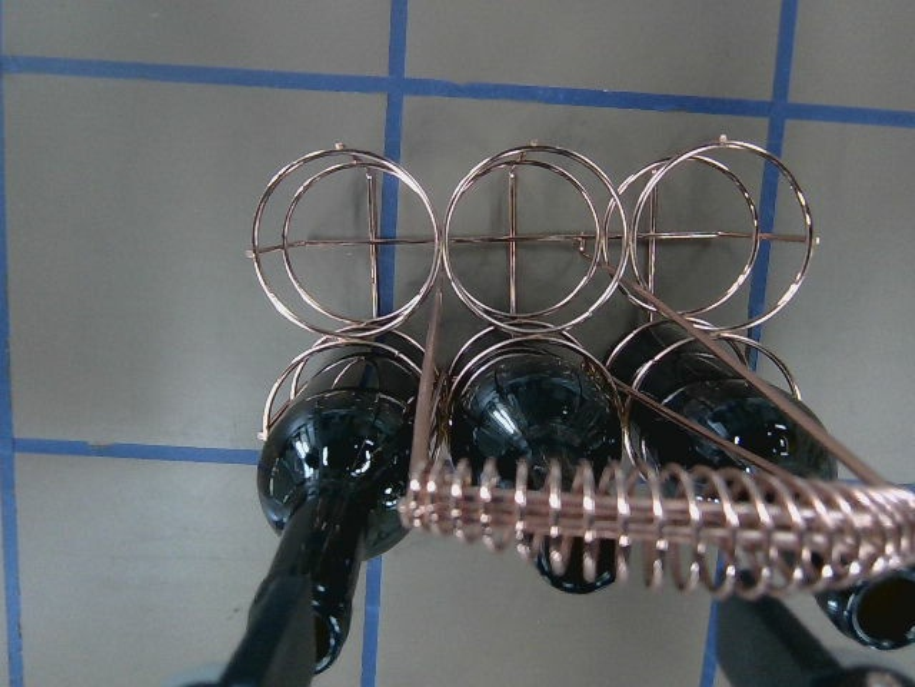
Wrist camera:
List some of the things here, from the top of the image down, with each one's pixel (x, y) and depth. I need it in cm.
dark glass wine bottle: [692, 382], 29.2 cm
dark glass wine bottle: [535, 407], 25.7 cm
dark glass wine bottle: [333, 468], 24.2 cm
dark glass wine bottle: [879, 614], 18.1 cm

